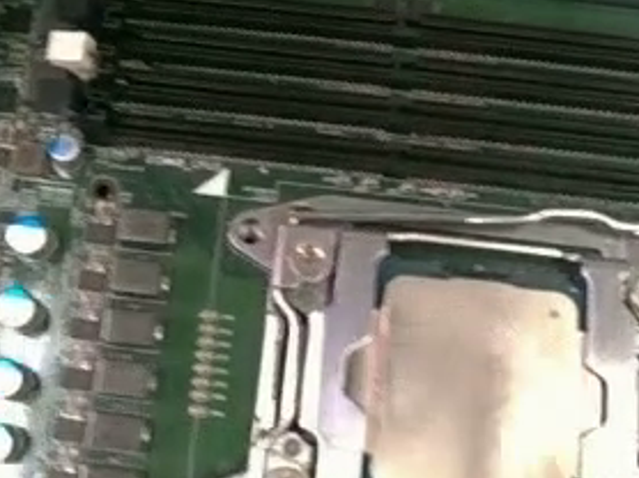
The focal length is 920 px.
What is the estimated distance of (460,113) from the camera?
0.199 m

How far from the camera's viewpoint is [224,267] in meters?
0.188

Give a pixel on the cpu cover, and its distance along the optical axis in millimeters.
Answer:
[635, 382], 184 millimeters

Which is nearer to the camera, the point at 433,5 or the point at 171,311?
the point at 171,311

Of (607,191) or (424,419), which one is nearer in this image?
(424,419)

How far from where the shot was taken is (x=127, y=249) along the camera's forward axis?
18.5 centimetres

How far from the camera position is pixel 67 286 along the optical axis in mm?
184

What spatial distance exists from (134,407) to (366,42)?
92 millimetres

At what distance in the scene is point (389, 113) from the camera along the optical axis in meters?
0.197

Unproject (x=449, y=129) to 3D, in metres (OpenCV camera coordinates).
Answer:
(0.027, -0.023, 0.199)

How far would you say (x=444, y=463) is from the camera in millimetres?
175

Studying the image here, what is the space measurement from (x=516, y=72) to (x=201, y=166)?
0.234 ft

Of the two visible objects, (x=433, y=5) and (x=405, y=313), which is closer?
(x=405, y=313)

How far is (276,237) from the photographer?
0.188 m

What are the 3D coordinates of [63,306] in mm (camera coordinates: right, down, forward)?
(-52, 14, 182)

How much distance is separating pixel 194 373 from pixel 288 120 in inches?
2.26

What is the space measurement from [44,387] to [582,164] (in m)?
0.121

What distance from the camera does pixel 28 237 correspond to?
17.7 centimetres
